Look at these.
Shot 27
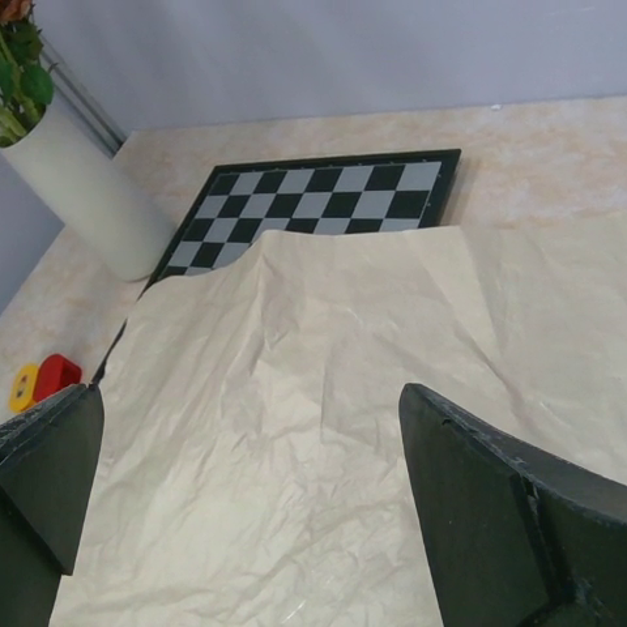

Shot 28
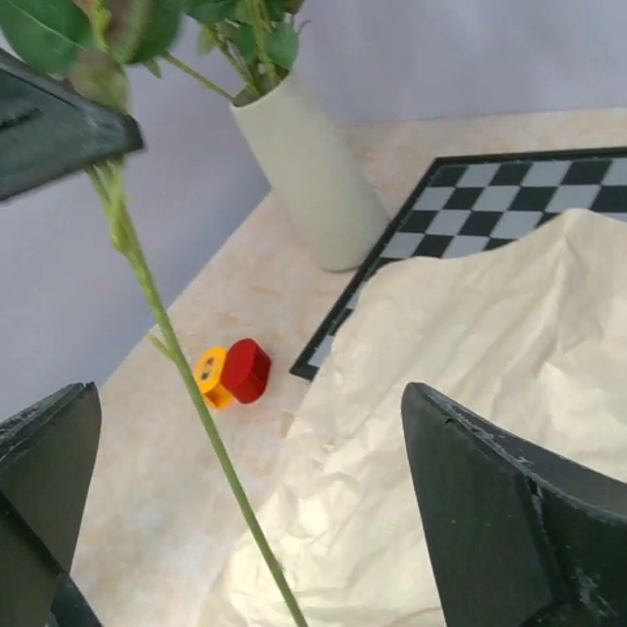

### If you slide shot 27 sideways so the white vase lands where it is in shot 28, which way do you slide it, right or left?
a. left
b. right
b.

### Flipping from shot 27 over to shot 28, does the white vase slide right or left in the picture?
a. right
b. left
a.

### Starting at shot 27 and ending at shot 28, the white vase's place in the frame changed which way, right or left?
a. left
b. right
b.

